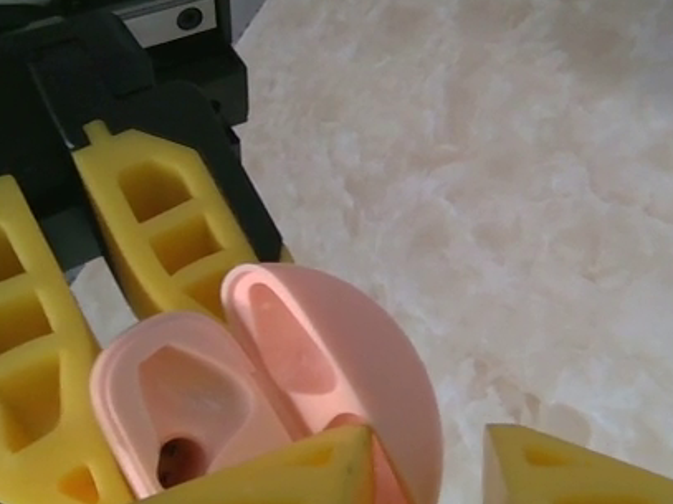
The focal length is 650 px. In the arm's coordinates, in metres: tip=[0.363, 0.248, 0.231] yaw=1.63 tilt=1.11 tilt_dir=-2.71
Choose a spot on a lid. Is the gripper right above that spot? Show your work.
Lid: at (336, 369)
Spot straight below the gripper: (431, 455)
Error right in the image ≈ -0.007 m
Error up in the image ≈ 0.011 m
Image right, in the arm's axes = (cos(yaw), sin(yaw)) = (cos(1.63), sin(1.63)) = (-0.059, 0.998)
Image up, in the arm's axes = (-sin(yaw), cos(yaw)) = (-0.998, -0.059)
Move = error right × image right + error up × image up = -0.007 × (-0.059, 0.998) + 0.011 × (-0.998, -0.059) = (-0.011, -0.008) m
Target = tip + move = (0.363, 0.248) + (-0.011, -0.008) = (0.352, 0.240) m
Distance to move = √((-0.011)² + (-0.008)²) = 0.014 m
Lined up (within 0.02 m)? 0.014 < 0.02, so yes
